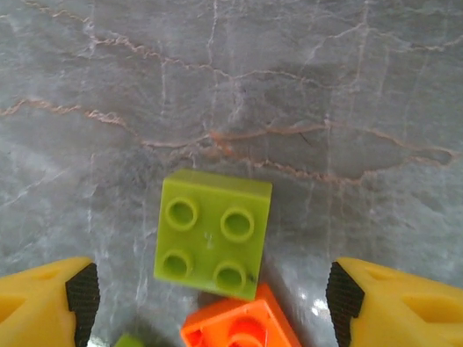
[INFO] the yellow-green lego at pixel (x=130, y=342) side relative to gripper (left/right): left
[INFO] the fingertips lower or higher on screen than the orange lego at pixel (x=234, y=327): higher
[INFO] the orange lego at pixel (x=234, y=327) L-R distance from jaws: right 0.7 centimetres
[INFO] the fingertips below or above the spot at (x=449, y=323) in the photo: above
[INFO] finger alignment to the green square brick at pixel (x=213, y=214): right 0.0 centimetres / up 1.1 centimetres
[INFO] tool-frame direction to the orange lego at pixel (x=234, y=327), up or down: down
